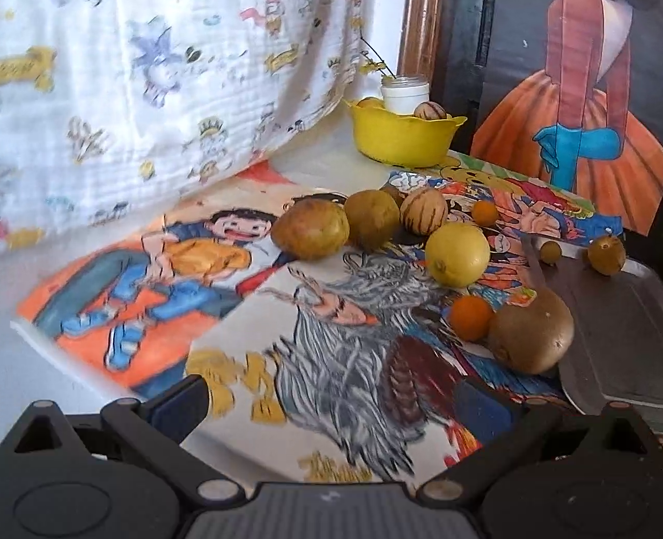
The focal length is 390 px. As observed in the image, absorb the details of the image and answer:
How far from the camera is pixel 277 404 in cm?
17.8

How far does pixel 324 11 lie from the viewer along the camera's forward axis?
0.48m

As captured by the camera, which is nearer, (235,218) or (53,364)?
(53,364)

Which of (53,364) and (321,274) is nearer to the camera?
(53,364)

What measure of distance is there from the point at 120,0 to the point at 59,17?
0.166ft

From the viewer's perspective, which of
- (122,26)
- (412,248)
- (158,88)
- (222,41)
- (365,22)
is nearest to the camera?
(122,26)

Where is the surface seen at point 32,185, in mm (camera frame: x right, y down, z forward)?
(-195, -58, 191)

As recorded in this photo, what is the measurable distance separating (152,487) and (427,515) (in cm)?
4.8

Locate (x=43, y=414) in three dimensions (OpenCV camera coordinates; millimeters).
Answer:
(-73, 36, 71)

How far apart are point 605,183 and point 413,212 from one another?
0.81 meters

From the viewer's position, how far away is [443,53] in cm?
85.2

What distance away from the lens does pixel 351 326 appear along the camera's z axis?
255 millimetres

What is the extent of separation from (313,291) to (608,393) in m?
0.24

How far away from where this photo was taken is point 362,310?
27.6cm

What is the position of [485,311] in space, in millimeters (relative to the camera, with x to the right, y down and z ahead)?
(108, 29, 253)

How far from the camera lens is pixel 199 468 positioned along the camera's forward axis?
6.5 cm

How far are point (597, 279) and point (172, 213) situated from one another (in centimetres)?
47.2

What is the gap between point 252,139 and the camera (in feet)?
1.33

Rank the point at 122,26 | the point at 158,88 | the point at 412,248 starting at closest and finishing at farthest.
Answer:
the point at 122,26
the point at 158,88
the point at 412,248

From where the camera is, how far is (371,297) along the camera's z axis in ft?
0.95

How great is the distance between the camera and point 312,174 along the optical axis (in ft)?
1.82

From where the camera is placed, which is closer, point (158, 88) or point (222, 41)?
point (158, 88)

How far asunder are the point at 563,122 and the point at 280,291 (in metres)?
0.92
